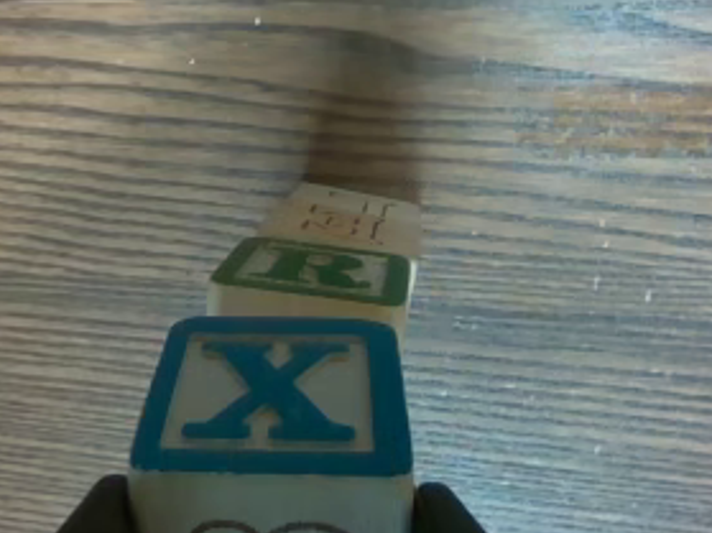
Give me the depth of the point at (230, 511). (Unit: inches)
About 3.2 in.
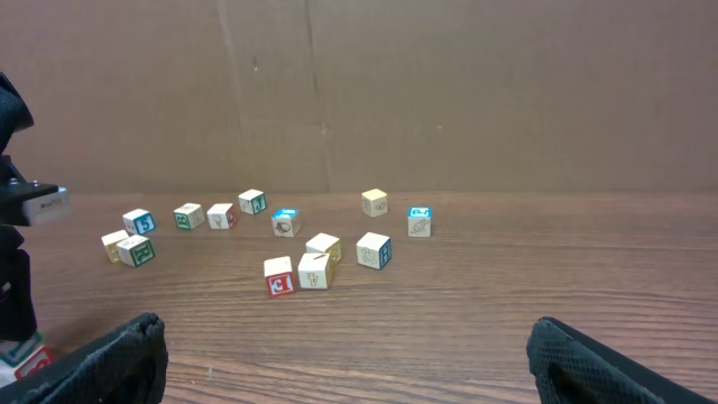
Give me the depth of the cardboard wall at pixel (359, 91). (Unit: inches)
About 22.1 in.
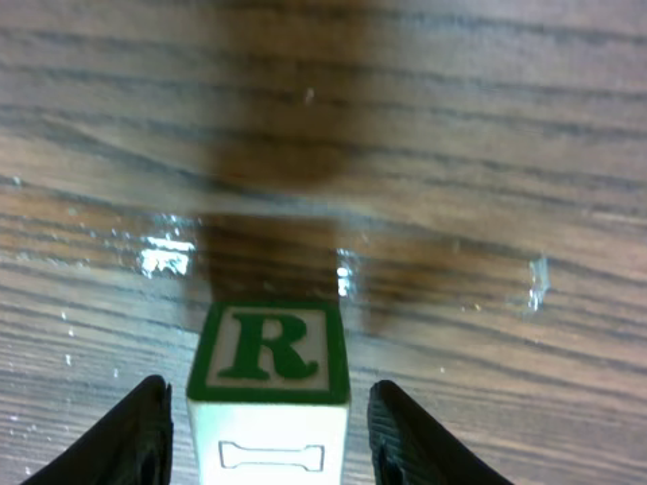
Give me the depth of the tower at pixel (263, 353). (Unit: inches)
About 3.4 in.
